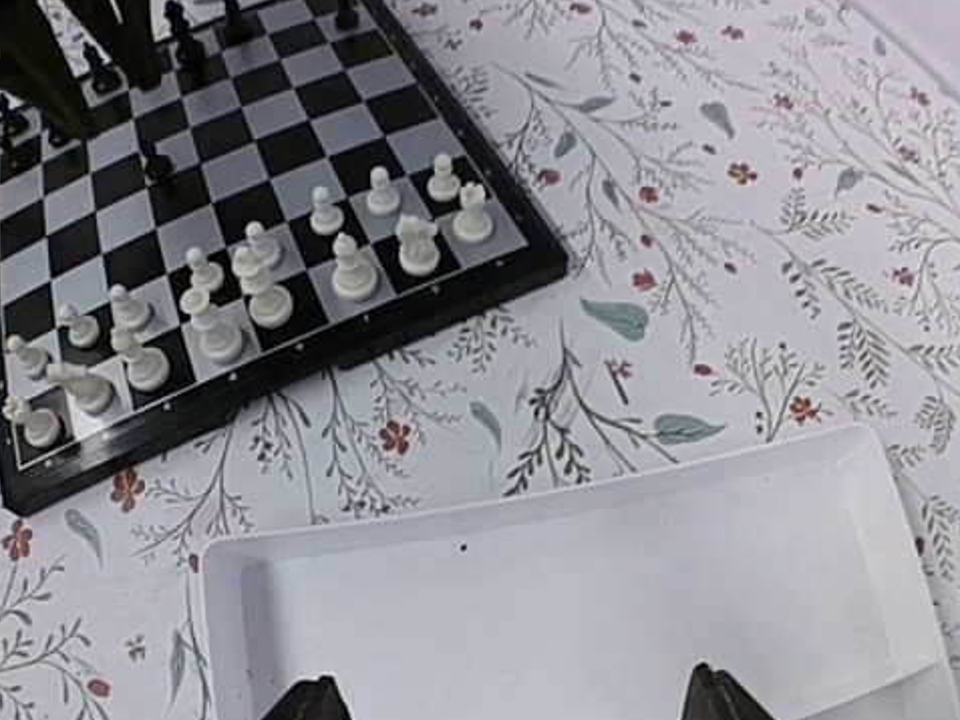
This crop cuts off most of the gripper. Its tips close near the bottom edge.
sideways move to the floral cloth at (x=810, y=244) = 16 cm to the right.
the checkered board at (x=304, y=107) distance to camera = 35 cm.
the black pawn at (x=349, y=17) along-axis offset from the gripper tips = 38 cm.
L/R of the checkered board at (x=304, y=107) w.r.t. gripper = Left.
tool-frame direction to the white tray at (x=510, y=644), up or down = Down.
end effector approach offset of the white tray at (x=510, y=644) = 11 cm.
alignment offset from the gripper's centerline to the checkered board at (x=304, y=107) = 11 cm to the left, then 6 cm up.
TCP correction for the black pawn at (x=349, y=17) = 9 cm to the left, then 12 cm up.
